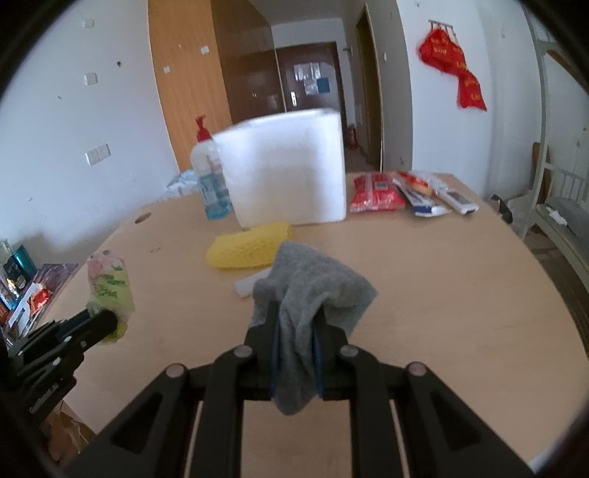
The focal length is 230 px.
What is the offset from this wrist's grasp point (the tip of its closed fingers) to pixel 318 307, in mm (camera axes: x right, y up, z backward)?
(10, 10, 29)

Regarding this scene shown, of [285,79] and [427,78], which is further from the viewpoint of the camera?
[285,79]

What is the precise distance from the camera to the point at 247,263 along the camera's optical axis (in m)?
0.275

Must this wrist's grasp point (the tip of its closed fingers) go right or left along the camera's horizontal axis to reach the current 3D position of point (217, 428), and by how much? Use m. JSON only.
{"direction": "left", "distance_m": 0.021}

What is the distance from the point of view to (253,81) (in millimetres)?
1787

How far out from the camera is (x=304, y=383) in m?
0.089

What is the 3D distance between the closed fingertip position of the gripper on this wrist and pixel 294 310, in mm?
30

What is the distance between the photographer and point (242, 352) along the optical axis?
0.075m

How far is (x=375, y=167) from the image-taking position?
2.640 m

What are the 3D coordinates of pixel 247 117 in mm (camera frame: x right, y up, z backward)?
(-418, 1160, -1697)

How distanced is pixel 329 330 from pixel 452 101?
1718 mm

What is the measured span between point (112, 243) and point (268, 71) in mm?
3041

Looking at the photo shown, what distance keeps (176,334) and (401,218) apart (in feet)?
1.132

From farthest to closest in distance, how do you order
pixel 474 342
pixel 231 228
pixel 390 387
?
pixel 231 228 → pixel 474 342 → pixel 390 387

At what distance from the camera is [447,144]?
3.897 ft

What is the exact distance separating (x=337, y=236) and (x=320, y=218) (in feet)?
0.138

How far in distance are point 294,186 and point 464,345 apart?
27.8 cm

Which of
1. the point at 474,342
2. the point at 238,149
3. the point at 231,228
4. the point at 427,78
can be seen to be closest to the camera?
the point at 474,342

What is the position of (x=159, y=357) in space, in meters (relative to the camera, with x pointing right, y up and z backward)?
(-0.142, -0.112, -0.185)

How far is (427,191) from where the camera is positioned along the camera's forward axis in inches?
13.42

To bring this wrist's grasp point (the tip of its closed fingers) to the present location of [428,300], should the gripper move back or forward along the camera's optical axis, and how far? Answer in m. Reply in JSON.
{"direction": "forward", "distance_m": 0.068}

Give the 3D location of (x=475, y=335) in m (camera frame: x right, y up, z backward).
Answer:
(0.170, -0.081, -0.151)

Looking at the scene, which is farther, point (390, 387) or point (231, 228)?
point (231, 228)

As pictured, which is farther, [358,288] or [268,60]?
[268,60]

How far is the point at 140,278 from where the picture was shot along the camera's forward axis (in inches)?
11.72

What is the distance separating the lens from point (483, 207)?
313 millimetres

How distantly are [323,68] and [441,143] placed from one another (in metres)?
2.813
